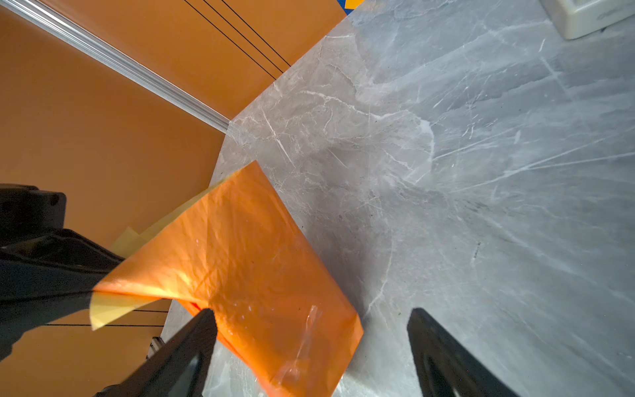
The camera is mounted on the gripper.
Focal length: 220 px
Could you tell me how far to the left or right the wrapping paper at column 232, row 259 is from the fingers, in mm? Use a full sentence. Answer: For the fingers to line up with the wrapping paper at column 232, row 259, the hand should shift 54 millimeters left.
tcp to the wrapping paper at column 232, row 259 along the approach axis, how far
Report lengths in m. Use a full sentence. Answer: In the gripper's forward direction, the gap from the tips to the wrapping paper at column 232, row 259 measures 0.05 meters.
